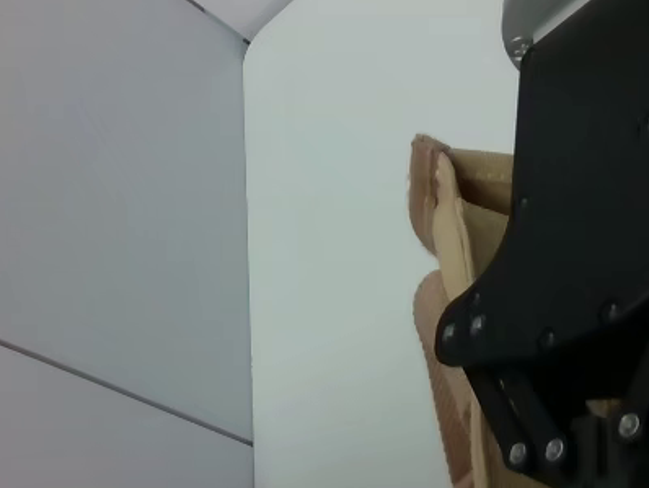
Compute the depth of the surface at (206, 165) in camera coordinates. [cm] Just the number.
73.5

Compute the depth of the surface at (284, 209) in camera coordinates. [cm] Just the number.
72.4

Compute the depth of the surface at (38, 134) in camera coordinates. [cm] Just the number.
61.4

Compute the depth of the surface at (224, 420) in camera coordinates. [cm] Just the number.
62.0

Compute the depth of the surface at (178, 217) in camera coordinates. [cm] Just the number.
68.0

Compute the depth of the surface at (181, 80) in camera coordinates. [cm] Just the number.
76.2

What's the depth to the surface at (100, 443), in cm? Just the number.
53.7

